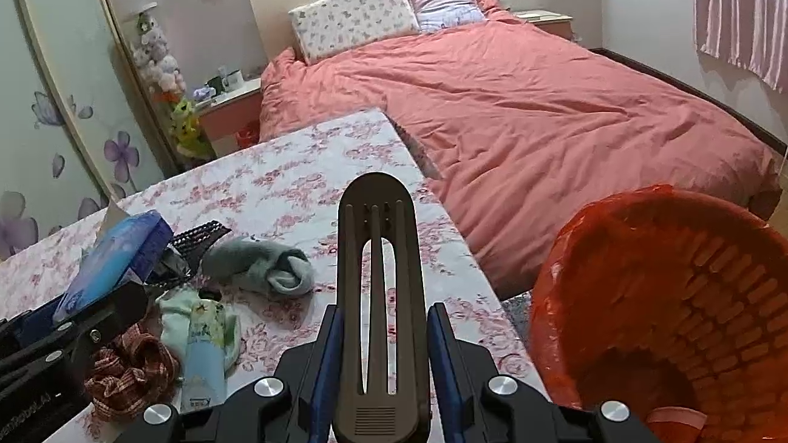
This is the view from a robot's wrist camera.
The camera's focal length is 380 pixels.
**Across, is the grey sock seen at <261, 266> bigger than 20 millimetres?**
yes

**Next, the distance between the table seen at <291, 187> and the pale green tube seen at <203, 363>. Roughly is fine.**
I'd say 222 millimetres.

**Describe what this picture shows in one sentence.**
A robot gripper holds a dark, slotted, round-ended object over a flower-patterned table with assorted small items on it, with a basket to the right and a bed behind.

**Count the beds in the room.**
There is one bed.

